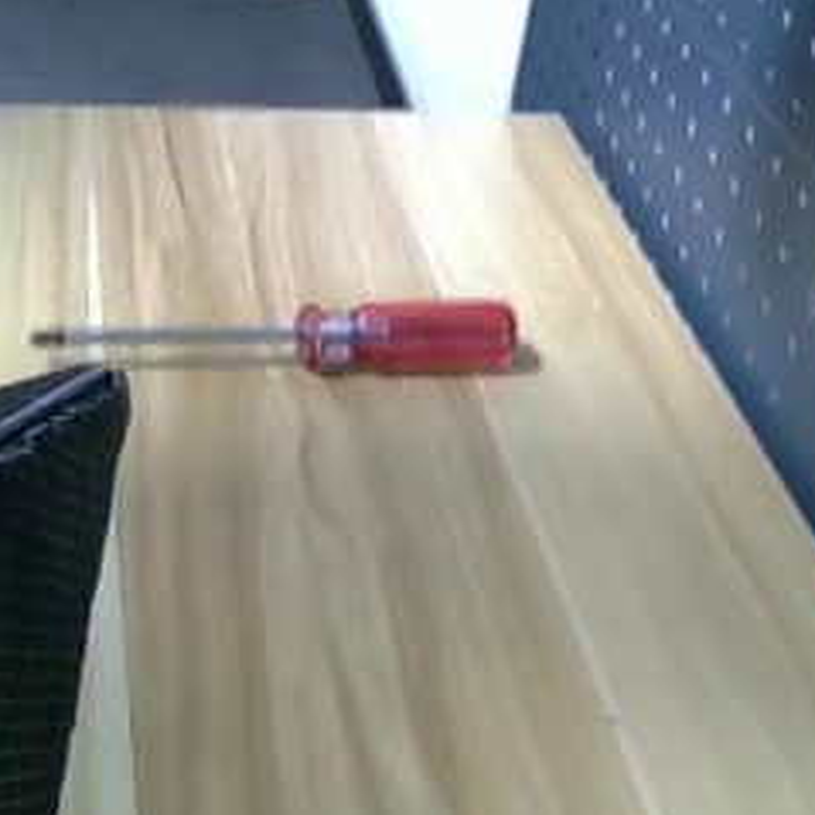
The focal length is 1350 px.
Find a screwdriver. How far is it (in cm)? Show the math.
Location: (383, 335)
Edge pixels: (32, 337), (516, 337)
Span in the image = 516 − 32 = 484 px
Real span ≈ 18.3 cm
Distance = focal length × real span ÷ span in the image = 1350 × 18.3 ÷ 484 = 51.0 cm
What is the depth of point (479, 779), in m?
0.373
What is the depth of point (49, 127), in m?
0.633
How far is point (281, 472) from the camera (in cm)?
46.3
